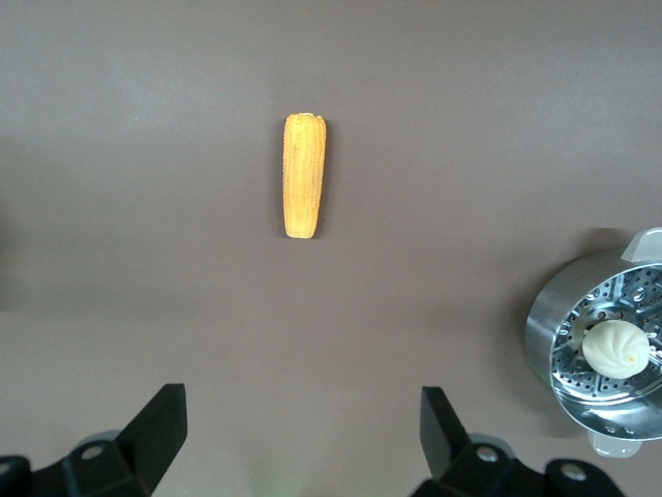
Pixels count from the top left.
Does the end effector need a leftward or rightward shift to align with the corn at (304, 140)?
left
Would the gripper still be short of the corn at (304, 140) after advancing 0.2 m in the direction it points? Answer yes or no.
yes
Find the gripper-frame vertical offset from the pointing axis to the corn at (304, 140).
up 0.153 m
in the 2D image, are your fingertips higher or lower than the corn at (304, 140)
lower
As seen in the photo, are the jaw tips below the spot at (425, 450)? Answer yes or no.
no
